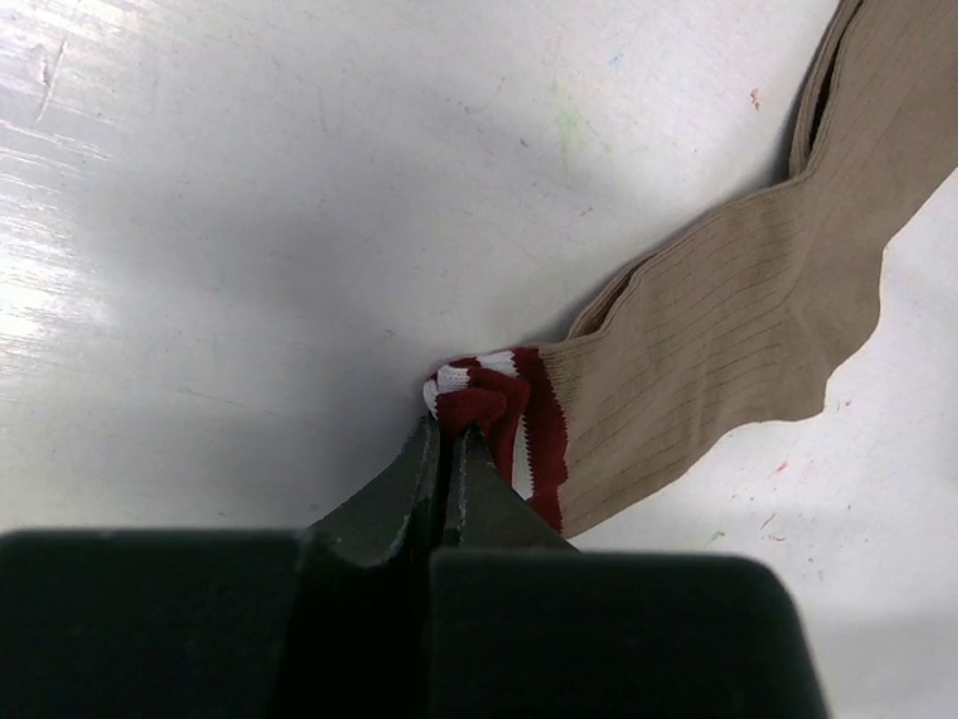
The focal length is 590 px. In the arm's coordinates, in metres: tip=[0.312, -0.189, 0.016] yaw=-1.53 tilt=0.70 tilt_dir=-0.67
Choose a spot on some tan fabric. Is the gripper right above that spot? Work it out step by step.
Tan fabric: at (723, 333)
Where the gripper would land: (438, 418)
Gap right in the image ~ 0.099 m
Gap up in the image ~ 0.011 m
Image right, in the arm's axes = (cos(yaw), sin(yaw)) = (cos(-1.53), sin(-1.53)) = (0.041, -0.999)
Image up, in the arm's axes = (-sin(yaw), cos(yaw)) = (0.999, 0.041)
Move = gap right * image right + gap up * image up = 0.099 * (0.041, -0.999) + 0.011 * (0.999, 0.041) = (0.015, -0.098) m
Target = tip + move = (0.312, -0.189) + (0.015, -0.098) = (0.327, -0.287) m
Distance to move = sqrt(0.015**2 + (-0.098)**2) = 0.099 m
Lined up (within 0.02 m)? 0.099 >= 0.02, so no
